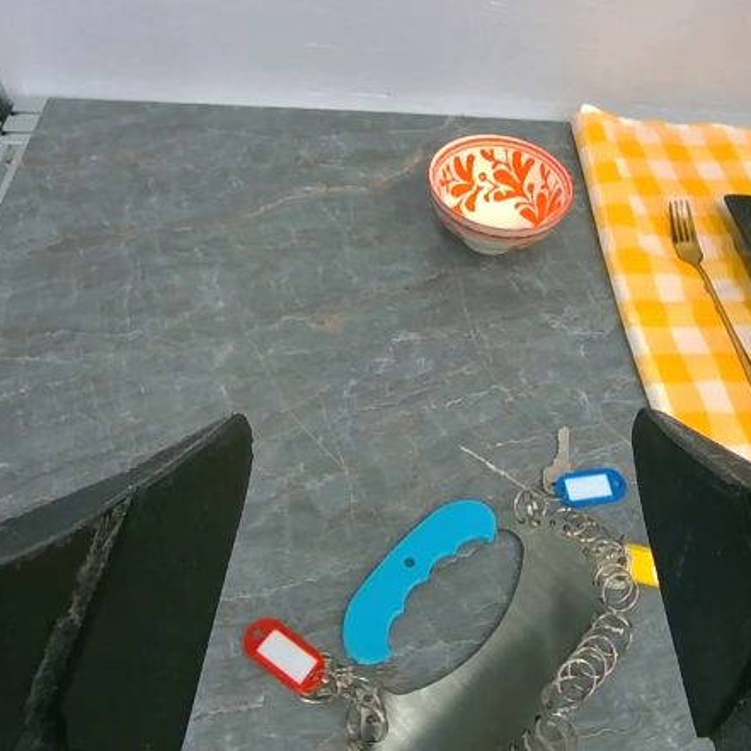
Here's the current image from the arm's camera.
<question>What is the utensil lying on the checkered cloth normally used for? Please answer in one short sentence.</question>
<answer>It is normally used for picking up and eating food.</answer>
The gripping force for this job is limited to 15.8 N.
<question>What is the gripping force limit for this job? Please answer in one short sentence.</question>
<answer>The gripping force limit is 15.8 N.</answer>
<question>Which sits further from the lens, the object at (x=285, y=654) or the blue-tagged key at (x=590, y=486)?</question>
<answer>the blue-tagged key</answer>
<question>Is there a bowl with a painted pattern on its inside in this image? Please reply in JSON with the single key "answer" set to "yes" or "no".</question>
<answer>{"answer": "yes"}</answer>
<question>Estimate, in the real 3D scene, the distance from the blue-tagged key at (x=590, y=486) to the object at (x=285, y=654).</question>
<answer>21.0 centimeters</answer>
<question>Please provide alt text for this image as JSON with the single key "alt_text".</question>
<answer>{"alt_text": "Two dark gripper fingers above a grey stone-patterned surface holding tableware and a metal key holder with colored tags."}</answer>
